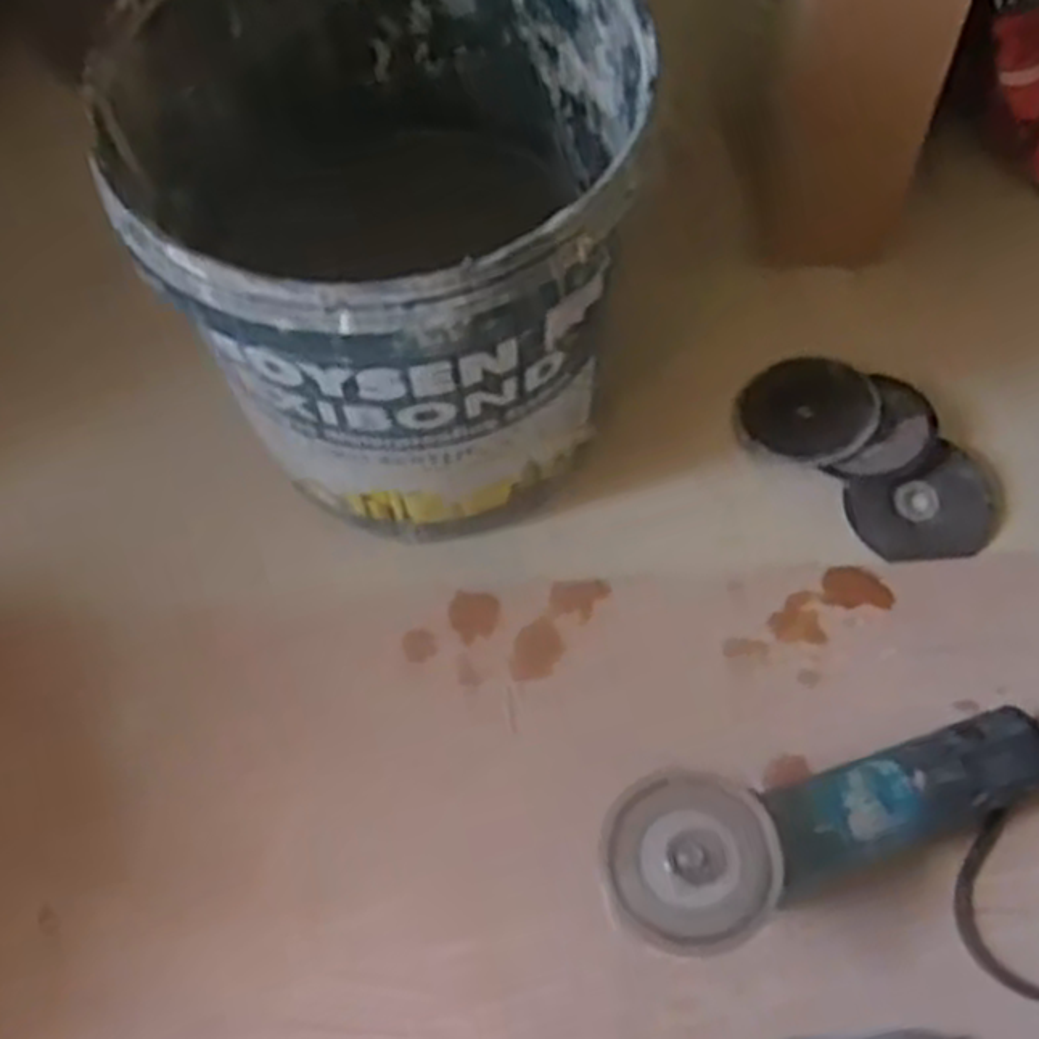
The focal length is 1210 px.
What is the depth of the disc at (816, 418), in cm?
90.8
